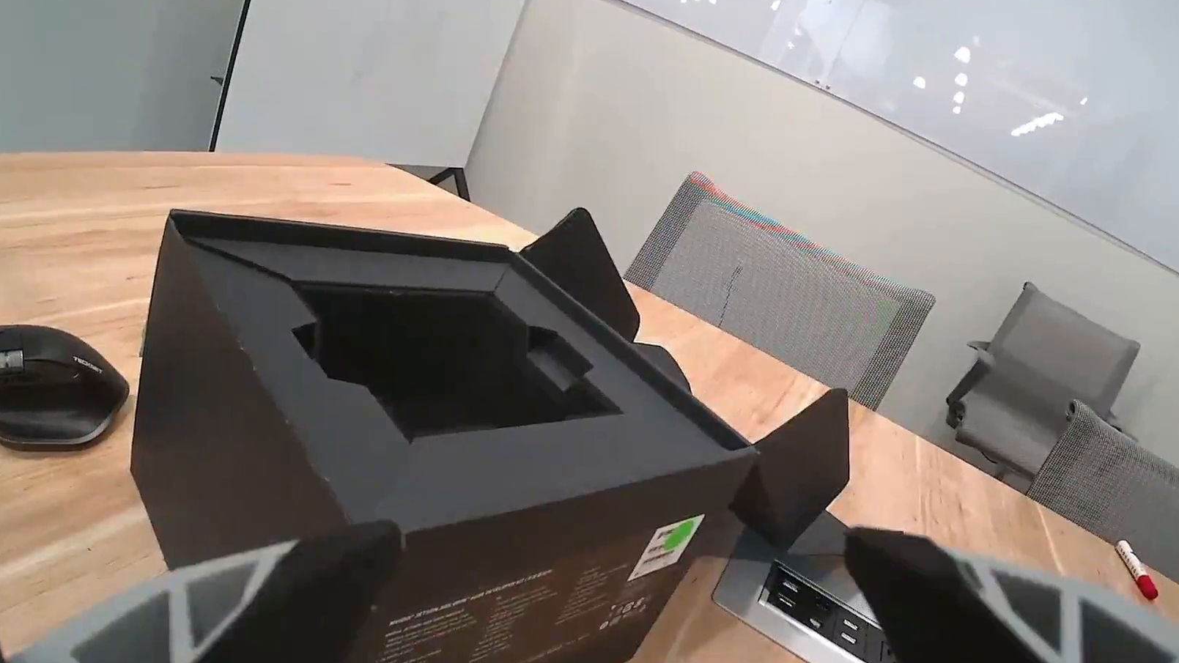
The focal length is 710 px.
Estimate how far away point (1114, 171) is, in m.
2.244
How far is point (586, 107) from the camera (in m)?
2.905
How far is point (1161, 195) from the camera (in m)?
2.199
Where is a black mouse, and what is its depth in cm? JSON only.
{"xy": [42, 391], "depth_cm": 34.7}
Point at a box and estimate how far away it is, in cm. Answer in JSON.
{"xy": [563, 573], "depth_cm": 28.1}
